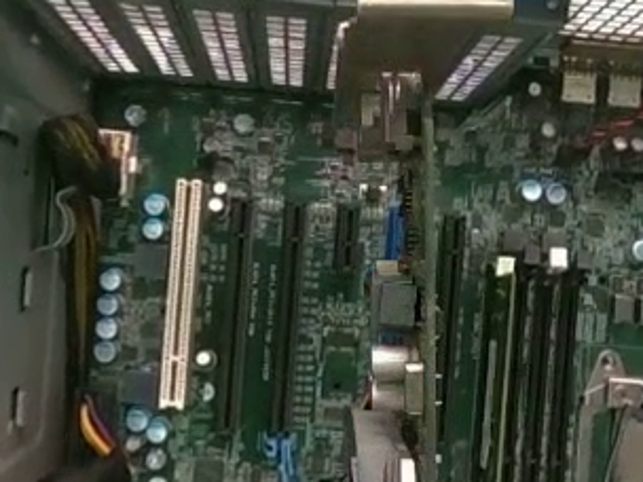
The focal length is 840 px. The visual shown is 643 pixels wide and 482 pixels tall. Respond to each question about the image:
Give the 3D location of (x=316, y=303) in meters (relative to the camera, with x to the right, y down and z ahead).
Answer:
(-0.002, 0.024, 0.324)

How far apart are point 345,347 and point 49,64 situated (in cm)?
14.8

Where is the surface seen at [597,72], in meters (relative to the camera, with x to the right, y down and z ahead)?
(0.106, -0.064, 0.318)

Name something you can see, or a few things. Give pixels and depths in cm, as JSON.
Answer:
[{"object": "motherboard", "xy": [305, 176], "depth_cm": 32.7}]

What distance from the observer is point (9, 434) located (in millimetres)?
259

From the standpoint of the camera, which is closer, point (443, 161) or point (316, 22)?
point (316, 22)

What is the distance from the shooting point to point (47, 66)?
26.9 centimetres

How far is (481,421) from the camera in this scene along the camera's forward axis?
32.1 centimetres

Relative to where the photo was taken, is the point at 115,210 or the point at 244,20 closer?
the point at 244,20

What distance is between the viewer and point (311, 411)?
12.65 inches

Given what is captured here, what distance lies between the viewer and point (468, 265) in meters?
0.326

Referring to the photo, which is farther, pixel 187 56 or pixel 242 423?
pixel 242 423

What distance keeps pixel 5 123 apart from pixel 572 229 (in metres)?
0.212

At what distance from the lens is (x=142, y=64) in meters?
0.299

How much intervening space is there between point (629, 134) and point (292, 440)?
0.179m

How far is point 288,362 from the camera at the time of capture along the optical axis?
31.7 centimetres

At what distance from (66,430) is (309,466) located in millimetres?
92

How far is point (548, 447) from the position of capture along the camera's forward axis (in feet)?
1.056
